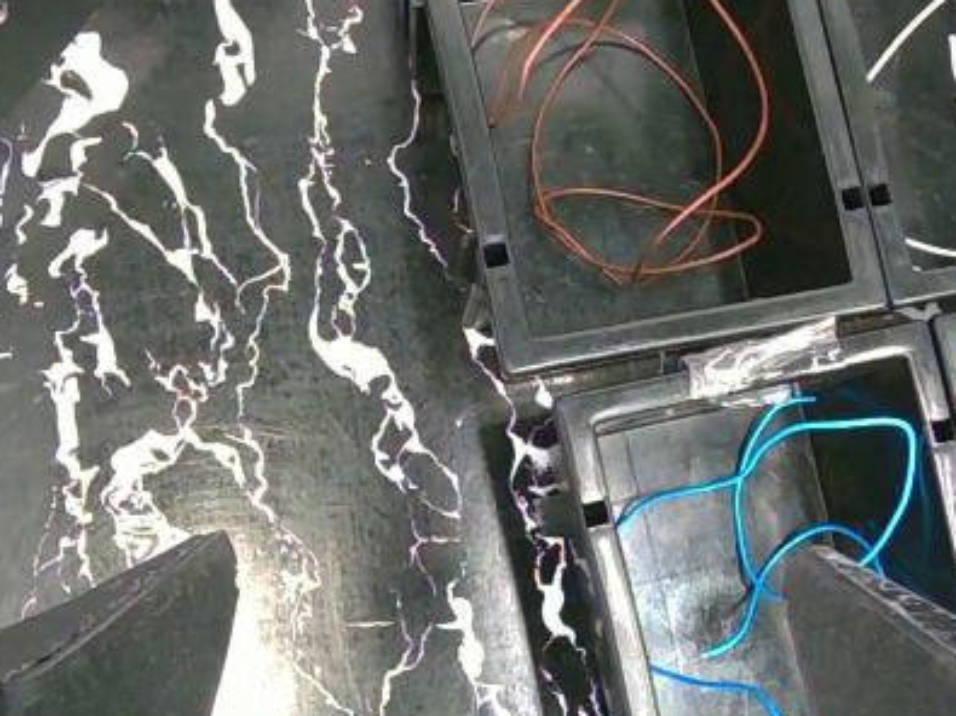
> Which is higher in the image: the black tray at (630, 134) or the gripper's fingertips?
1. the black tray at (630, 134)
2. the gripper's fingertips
1.
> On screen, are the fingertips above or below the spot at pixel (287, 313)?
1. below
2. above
1.
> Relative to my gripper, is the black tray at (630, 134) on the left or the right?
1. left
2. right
2.
